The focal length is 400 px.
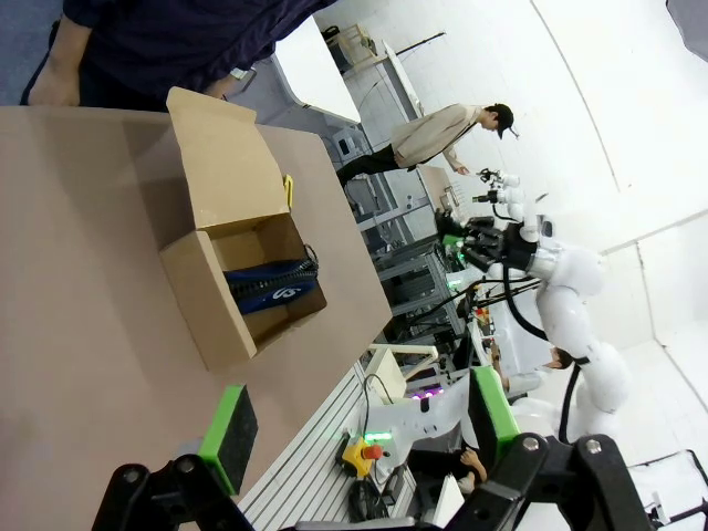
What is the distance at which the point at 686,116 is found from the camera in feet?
9.514

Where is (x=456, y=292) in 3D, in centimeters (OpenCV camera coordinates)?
(66.6, 14.0, 259.6)

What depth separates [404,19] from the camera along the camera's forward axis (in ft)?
12.698

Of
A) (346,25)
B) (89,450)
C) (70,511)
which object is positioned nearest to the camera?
(70,511)

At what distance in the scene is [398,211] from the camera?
103.46 inches

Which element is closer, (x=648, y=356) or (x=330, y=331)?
(x=330, y=331)

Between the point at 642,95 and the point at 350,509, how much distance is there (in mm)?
4390

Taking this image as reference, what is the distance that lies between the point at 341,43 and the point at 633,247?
13.025ft

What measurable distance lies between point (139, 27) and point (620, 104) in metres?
4.314

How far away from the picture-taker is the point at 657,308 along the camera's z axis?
3583 mm

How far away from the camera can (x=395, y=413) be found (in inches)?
41.36

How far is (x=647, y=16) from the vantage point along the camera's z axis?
2749mm

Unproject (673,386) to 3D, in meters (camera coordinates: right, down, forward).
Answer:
(2.949, 1.070, 2.776)

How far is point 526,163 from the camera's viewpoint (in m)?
3.824

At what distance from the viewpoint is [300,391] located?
700 mm

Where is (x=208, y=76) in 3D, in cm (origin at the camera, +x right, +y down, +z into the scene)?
(-26.5, -35.1, 63.4)

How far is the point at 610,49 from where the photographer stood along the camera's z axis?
3082mm

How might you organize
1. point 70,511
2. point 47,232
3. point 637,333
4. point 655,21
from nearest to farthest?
point 70,511
point 47,232
point 655,21
point 637,333

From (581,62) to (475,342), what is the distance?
310.2cm

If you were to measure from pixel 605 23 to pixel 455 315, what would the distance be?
348.7cm

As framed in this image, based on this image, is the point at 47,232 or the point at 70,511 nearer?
the point at 70,511

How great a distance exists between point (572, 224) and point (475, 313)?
188.1 centimetres
